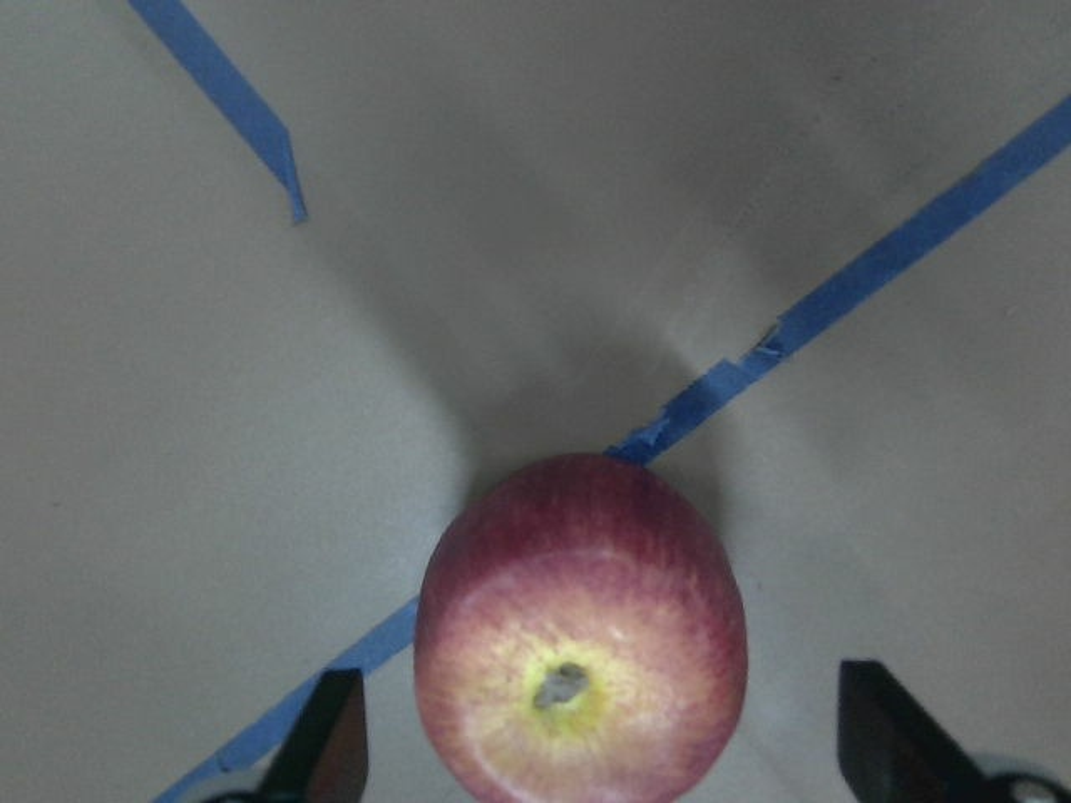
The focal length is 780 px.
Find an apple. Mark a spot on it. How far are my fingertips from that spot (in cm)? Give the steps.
Where the fingertips would meet: pixel (596, 681), depth ≈ 16.0 cm
Apple: pixel (581, 643), depth ≈ 15.1 cm
Forward = object depth − fingertip depth = 15.1 − 16.0 = -0.9 cm
Right of the fingertips ≈ -0.4 cm
Down from the fingertips ≈ -1.1 cm
Distance = √(forward² + right² + down²) = √((-0.9)² + (-0.4)² + (-1.1)²) = 1.5 cm
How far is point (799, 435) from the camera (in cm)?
20.1
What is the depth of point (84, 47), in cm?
18.8
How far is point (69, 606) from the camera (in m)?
0.224
